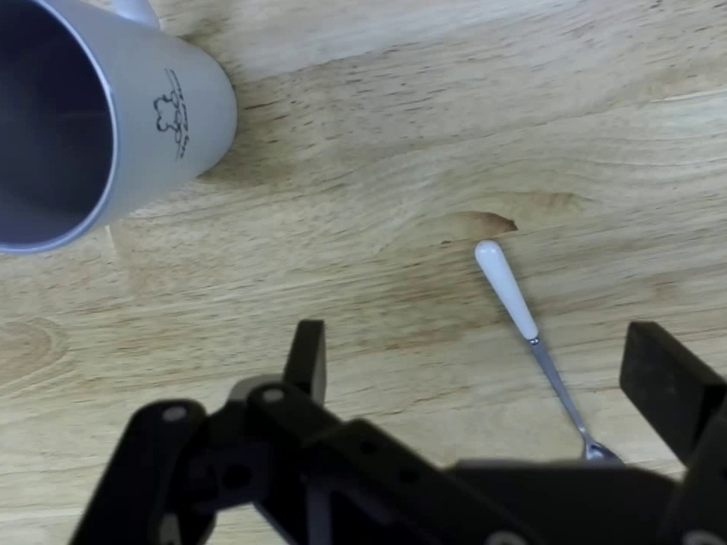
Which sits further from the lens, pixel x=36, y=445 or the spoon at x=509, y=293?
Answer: pixel x=36, y=445
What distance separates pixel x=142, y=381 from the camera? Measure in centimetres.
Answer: around 34.9 cm
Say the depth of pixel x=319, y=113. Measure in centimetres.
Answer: around 28.3 cm
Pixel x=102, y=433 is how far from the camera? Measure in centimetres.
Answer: around 36.6 cm
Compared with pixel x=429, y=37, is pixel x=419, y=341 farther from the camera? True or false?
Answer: true
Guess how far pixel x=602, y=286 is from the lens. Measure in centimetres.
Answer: around 29.3 cm
